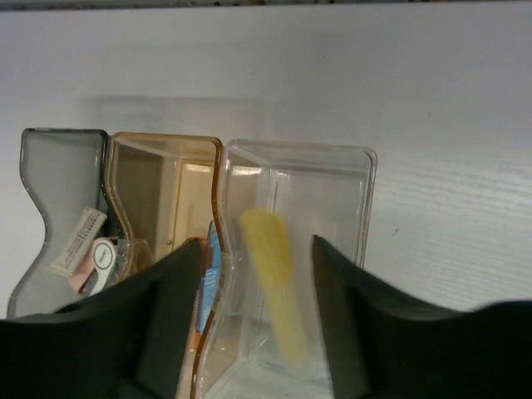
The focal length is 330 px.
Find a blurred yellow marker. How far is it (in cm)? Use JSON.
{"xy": [274, 283], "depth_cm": 22.9}
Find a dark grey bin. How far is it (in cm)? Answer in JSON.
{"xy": [58, 137], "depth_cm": 23.2}
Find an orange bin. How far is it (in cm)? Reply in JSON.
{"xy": [158, 150], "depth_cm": 23.0}
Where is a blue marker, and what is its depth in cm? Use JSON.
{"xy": [213, 249], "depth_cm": 23.8}
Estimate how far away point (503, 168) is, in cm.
19.0
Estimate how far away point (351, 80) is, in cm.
22.1
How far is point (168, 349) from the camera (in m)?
0.099
